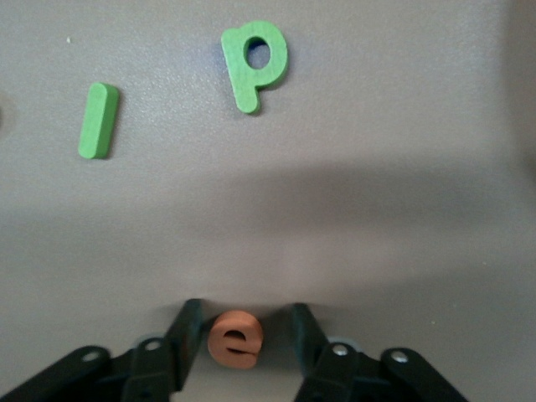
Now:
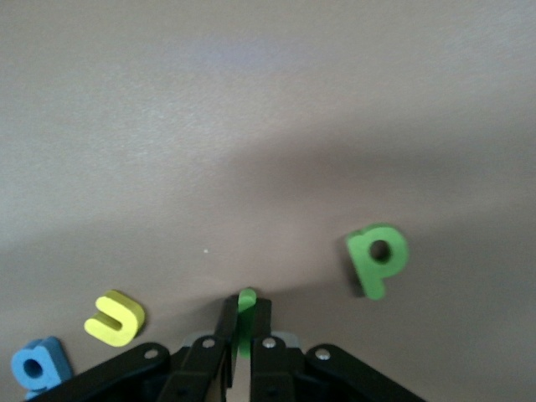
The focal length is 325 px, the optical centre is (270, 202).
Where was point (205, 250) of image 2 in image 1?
[68, 40]
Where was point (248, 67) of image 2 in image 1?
out of view
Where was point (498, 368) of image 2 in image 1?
[382, 225]
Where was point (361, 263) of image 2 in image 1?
[233, 64]
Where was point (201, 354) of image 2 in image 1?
on the gripper
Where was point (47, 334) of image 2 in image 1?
out of view
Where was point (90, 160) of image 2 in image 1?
out of view
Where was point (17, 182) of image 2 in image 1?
out of view
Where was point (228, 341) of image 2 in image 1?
on the gripper
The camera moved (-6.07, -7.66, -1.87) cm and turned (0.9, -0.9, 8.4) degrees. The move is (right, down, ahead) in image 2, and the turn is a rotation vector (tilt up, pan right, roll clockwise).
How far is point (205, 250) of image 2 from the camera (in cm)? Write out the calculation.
In image 1: (68, 40)
Lens distortion: small
Without the rotation = (68, 40) rotated by (-0.9, 0.9, -8.4) degrees = (56, 78)
Shift in y = 78 - 250 = -172 px
Pixels from centre = 78 - 202 = -124 px
Depth = (focal length * move down - pixels from centre * move ahead) / shift = (325 * (-7.66) - (-124) * (-1.87)) / (-172) = (-2489.5 - 231.88) / (-172) = -2721.38 / (-172) = 15.8 cm
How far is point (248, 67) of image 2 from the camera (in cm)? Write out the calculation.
In image 1: out of view, so can't triangulate
Depth ~ 14.2 cm
